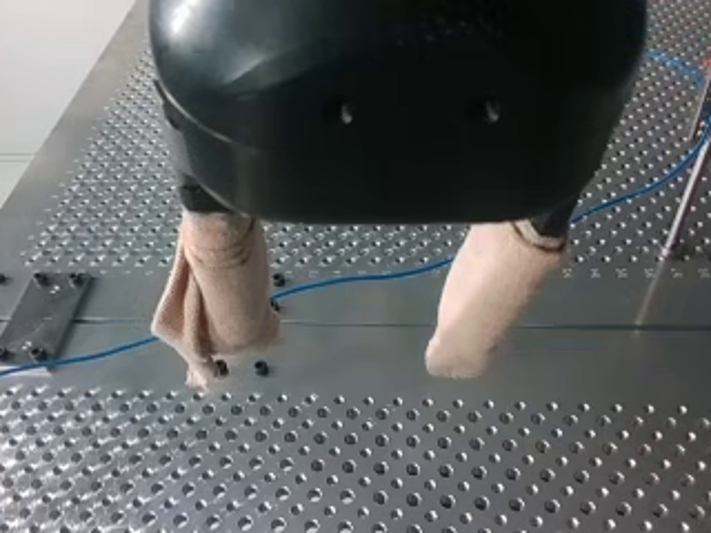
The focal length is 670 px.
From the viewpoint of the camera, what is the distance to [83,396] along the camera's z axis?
0.473m

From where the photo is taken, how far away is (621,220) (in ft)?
1.884

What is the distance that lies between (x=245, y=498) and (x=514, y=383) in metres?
0.194

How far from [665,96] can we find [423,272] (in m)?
0.349

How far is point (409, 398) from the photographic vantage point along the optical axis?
457mm

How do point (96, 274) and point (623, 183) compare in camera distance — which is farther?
point (623, 183)

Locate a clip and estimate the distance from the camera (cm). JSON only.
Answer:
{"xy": [698, 167], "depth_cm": 48.9}

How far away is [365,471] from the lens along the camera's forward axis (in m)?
0.418

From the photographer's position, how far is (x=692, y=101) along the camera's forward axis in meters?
0.696

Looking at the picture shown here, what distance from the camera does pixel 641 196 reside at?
0.594 m

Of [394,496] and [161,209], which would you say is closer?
[394,496]

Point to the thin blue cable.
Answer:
(365, 278)

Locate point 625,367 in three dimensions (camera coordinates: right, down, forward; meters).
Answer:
(0.183, 0.069, 0.467)

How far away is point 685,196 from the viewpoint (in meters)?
0.508

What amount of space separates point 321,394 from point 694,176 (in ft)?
1.001

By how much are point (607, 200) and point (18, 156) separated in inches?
66.29

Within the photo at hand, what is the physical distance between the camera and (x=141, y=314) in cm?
52.7

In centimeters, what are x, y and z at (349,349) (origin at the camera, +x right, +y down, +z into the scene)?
(-0.4, 6.1, 49.0)

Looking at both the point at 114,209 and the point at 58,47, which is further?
the point at 58,47
